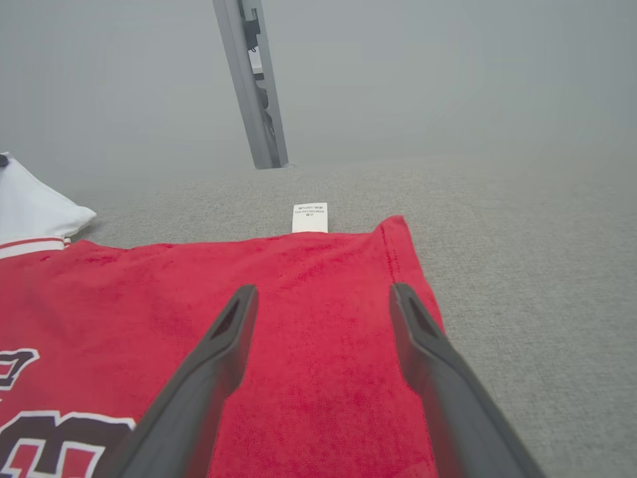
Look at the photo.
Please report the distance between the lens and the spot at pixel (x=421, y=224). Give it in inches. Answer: 9.4 in or so.
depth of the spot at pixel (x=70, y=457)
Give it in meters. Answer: About 0.123 m from the camera.
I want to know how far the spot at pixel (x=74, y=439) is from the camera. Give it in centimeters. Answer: 12.7 cm, roughly.
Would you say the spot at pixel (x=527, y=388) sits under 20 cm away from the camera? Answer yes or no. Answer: yes
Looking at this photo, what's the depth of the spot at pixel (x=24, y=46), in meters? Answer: Looks like 0.576 m.
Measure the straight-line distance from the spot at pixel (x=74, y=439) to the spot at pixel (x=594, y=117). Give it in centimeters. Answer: I get 78.7 cm.
